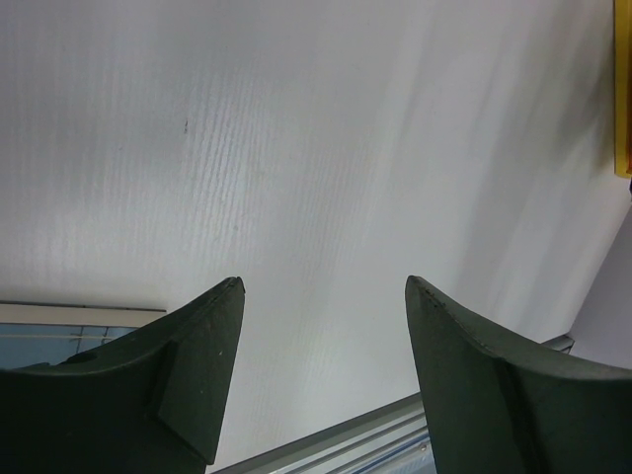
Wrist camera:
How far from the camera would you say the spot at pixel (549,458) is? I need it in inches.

2.3 inches

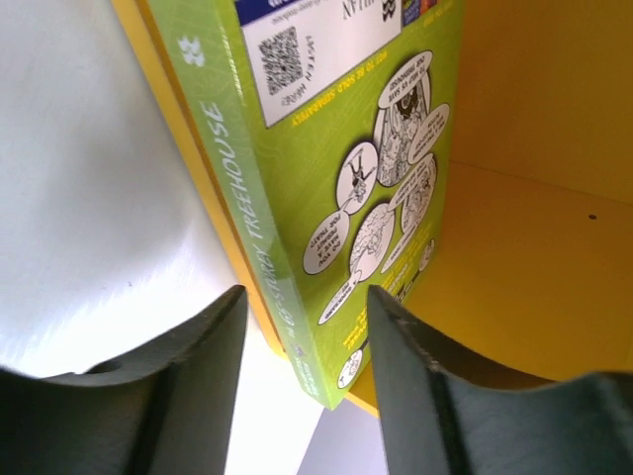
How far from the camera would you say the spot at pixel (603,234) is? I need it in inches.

10.2 inches

